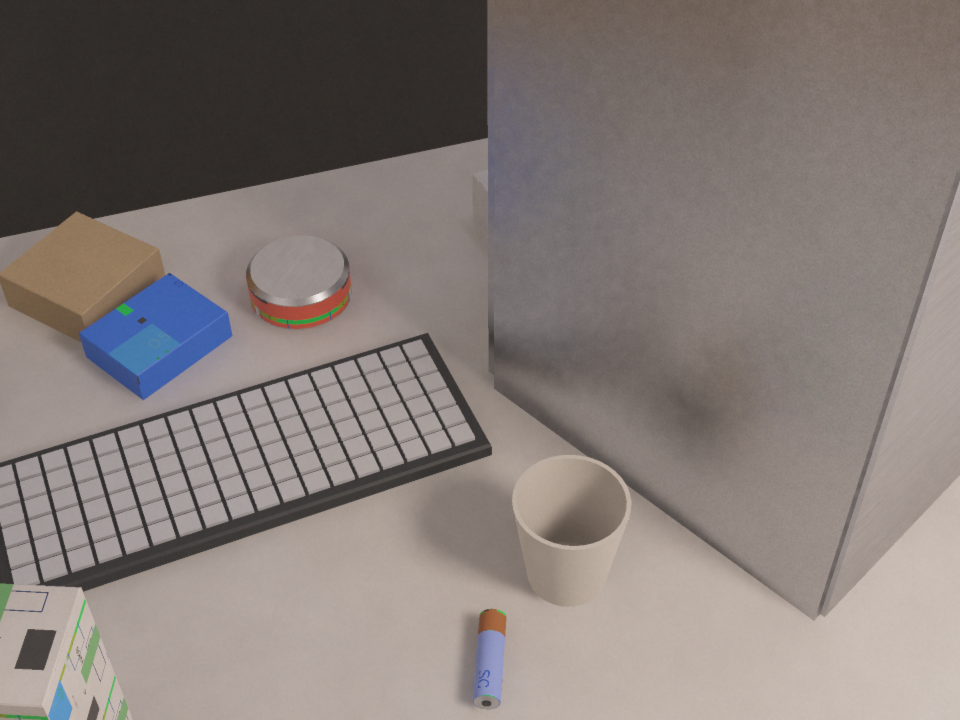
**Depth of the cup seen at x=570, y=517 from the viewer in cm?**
94.1

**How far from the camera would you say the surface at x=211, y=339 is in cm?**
108.4

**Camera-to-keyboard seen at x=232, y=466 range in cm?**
98.8

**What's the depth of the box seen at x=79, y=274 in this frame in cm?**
110.1

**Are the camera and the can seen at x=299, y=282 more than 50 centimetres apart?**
Yes.

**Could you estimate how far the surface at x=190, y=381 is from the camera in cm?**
107.0

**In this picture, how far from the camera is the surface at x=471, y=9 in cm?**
159.3

